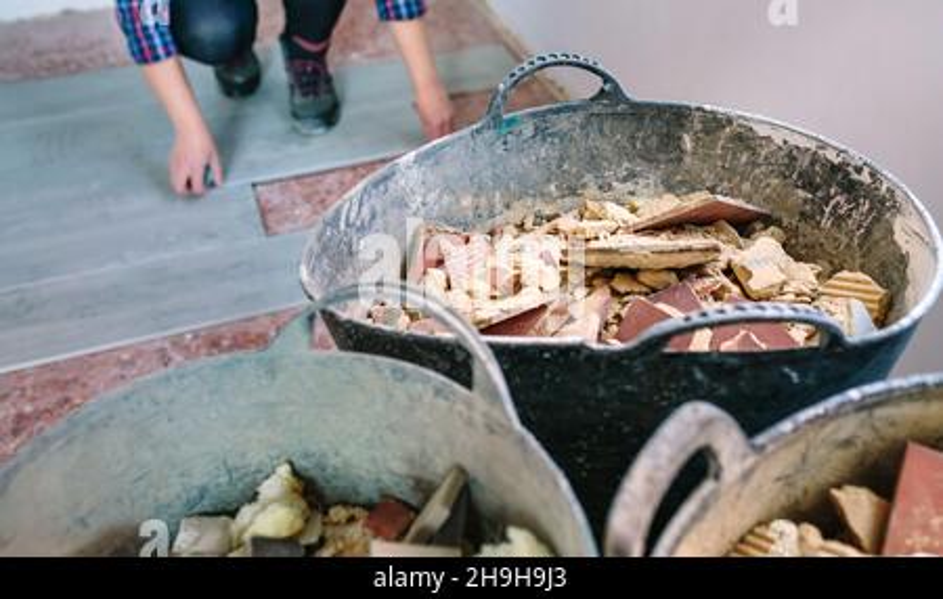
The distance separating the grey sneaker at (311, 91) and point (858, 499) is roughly 4.5 ft.
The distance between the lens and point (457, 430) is 4.1 ft.
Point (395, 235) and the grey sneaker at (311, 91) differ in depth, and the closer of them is point (395, 235).
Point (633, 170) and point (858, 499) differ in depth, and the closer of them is point (858, 499).
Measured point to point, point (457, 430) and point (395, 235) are 1.3 ft apart.
